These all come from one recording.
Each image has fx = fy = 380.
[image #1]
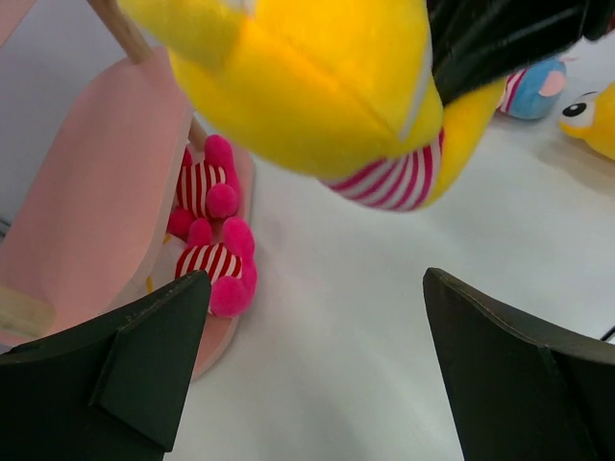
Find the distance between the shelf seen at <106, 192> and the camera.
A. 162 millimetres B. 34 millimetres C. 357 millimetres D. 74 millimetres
C.
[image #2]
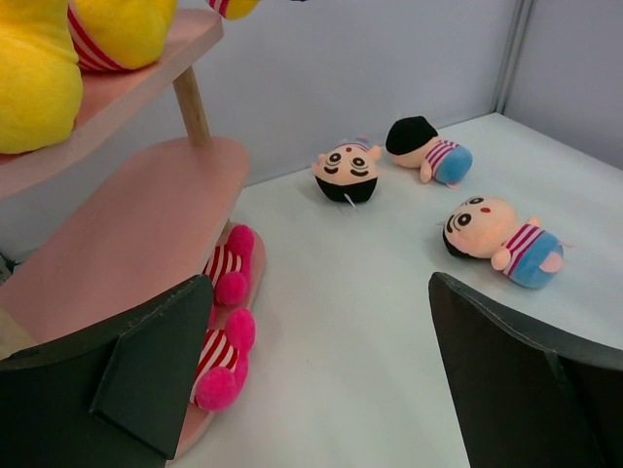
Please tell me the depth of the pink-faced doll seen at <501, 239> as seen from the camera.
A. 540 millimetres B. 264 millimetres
A.
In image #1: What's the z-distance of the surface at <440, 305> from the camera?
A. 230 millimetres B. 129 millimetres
B.
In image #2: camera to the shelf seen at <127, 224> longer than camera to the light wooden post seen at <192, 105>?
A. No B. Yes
A.
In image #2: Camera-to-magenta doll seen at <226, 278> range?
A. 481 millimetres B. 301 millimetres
A.
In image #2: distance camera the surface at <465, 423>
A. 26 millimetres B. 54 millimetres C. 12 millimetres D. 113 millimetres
D.
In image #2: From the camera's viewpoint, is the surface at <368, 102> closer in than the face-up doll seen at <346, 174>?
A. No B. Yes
A.
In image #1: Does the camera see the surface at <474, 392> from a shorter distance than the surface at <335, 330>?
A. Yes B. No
A.
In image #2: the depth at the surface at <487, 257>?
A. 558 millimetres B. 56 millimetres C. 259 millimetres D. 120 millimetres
A.
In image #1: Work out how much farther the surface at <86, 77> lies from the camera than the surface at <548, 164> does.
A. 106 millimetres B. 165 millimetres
B.
